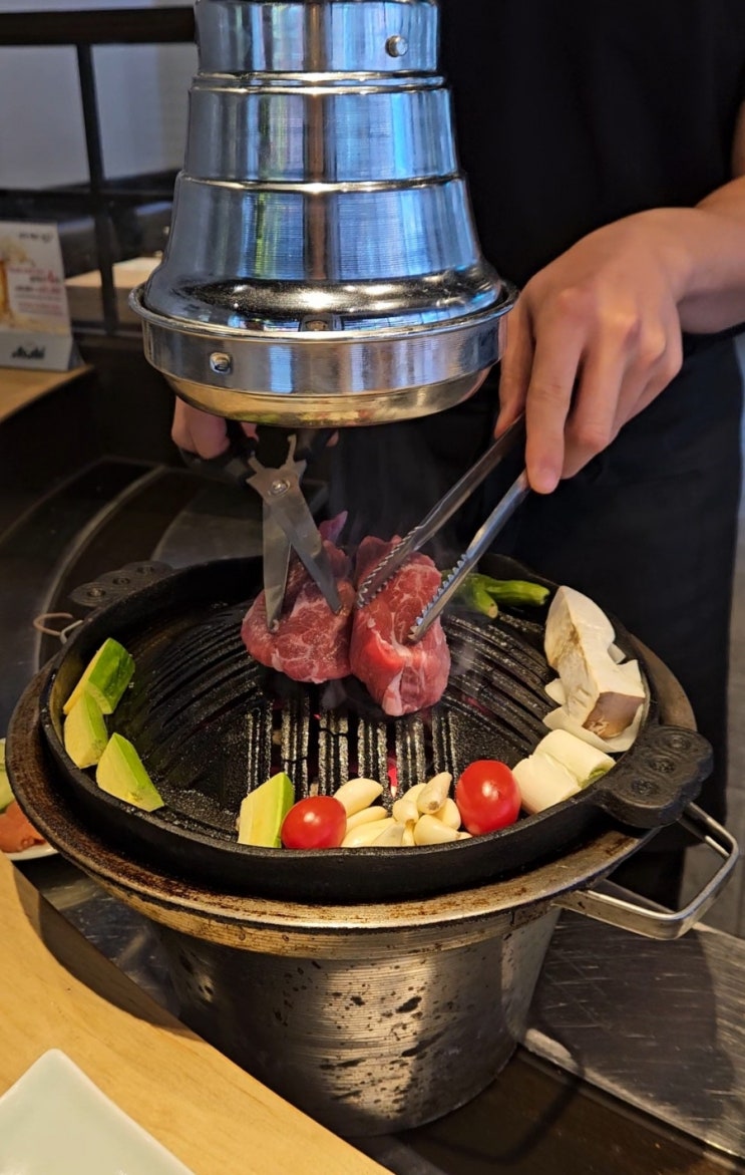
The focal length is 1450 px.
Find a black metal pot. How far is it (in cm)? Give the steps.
Position in the image: (331, 742)
Edge pixels: (40, 708), (697, 789)
Apparent span = √((697 − 40)² + (789 − 708)²) = 662 px
Physical span ≈ 31.5 cm
Depth = focal length × physical span / apparent span = 1450 × 31.5 / 662 = 69.0 cm
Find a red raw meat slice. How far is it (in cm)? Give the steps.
Position in the image: (390, 631)
Edge pixels: (387, 542), (406, 713)
Apparent span = √((406 − 387)² + (713 − 542)²) = 172 px
Physical span ≈ 8.1 cm
Depth = focal length × physical span / apparent span = 1450 × 8.1 / 172 = 68.3 cm
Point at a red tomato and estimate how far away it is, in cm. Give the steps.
Position in the image: (487, 797)
Edge pixels: (485, 831), (488, 760)
Apparent span = √((488 − 485)² + (831 − 760)²) = 71 px
Physical span ≈ 3.1 cm
Depth = focal length × physical span / apparent span = 1450 × 3.1 / 71 = 63.3 cm
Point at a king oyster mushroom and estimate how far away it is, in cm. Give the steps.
Position in the image: (591, 665)
Edge pixels: (559, 589), (620, 732)
Apparent span = √((620 − 559)² + (732 − 589)²) = 155 px
Physical span ≈ 7.5 cm
Depth = focal length × physical span / apparent span = 1450 × 7.5 / 155 = 70.2 cm
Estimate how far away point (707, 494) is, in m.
0.882
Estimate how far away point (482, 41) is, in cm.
80.6
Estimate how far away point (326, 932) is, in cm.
58.6
